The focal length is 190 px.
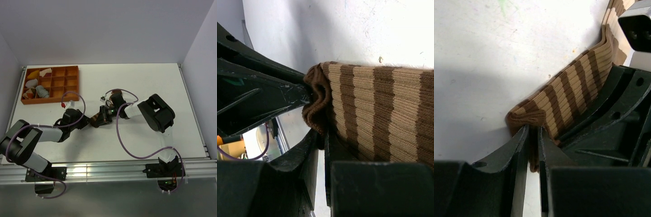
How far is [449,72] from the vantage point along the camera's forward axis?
0.382 ft

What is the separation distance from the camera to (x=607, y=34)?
21.9cm

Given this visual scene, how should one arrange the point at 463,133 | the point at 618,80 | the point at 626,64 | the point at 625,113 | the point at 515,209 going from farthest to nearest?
the point at 626,64 → the point at 618,80 → the point at 625,113 → the point at 463,133 → the point at 515,209

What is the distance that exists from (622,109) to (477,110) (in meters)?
0.115

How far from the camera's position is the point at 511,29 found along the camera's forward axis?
0.142m

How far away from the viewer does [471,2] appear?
0.118m

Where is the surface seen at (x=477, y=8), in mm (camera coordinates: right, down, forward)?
(-43, -66, 122)

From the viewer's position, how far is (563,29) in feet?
0.596

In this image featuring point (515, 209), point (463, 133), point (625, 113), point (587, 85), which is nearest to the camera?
point (515, 209)

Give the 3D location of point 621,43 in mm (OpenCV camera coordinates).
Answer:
(112, -92, 262)

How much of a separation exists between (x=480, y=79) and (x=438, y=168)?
10.6 cm

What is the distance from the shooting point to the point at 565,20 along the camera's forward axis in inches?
7.14

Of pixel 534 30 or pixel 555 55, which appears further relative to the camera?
pixel 555 55

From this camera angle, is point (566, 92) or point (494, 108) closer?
point (494, 108)

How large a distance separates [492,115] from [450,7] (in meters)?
0.075

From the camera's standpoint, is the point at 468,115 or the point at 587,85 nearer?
the point at 468,115

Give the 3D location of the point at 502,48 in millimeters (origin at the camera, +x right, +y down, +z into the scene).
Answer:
(-30, -44, 139)

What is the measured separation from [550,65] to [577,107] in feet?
0.180

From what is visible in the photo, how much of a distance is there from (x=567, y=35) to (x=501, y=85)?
0.091 m

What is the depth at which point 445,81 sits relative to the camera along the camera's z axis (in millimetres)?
116

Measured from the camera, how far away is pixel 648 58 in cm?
17.7

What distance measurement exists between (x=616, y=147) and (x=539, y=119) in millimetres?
78

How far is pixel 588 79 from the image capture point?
0.208m
